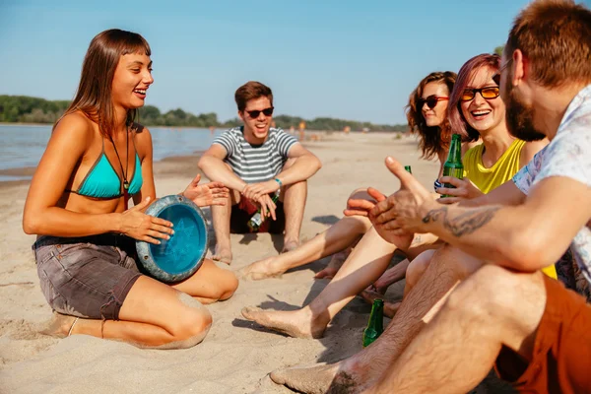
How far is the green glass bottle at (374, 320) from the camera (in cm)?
306.2
